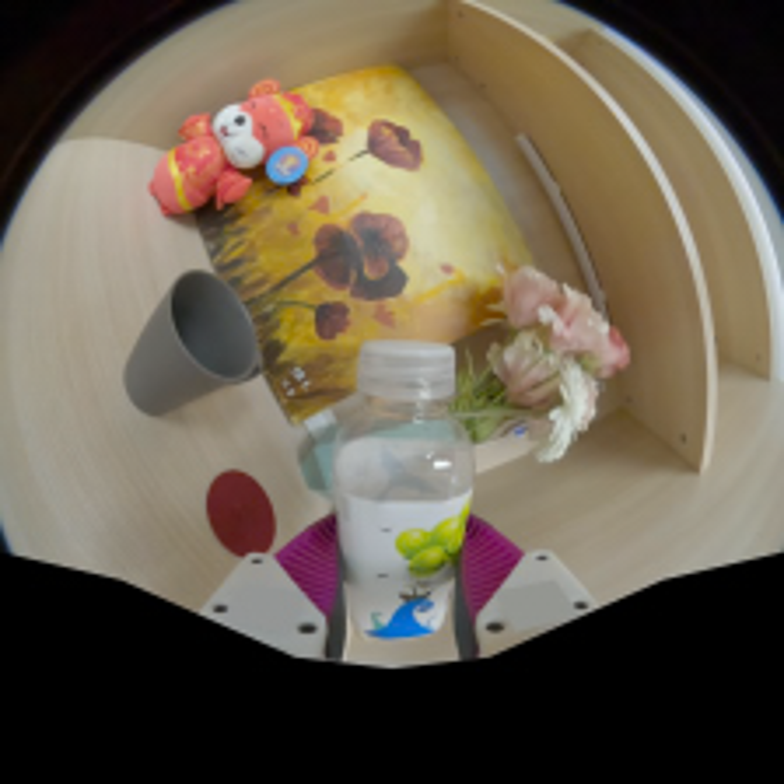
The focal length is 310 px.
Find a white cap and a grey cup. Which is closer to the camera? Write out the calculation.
White cap: at (386, 369), depth ≈ 10.6 cm
Grey cup: at (201, 337), depth ≈ 22.3 cm
Compare the depths: 10.6 < 22.3
Answer: white cap
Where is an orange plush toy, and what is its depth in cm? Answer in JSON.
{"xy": [190, 176], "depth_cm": 22.5}
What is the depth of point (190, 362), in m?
0.149
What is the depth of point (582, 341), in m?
0.255
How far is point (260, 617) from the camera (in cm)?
6.2
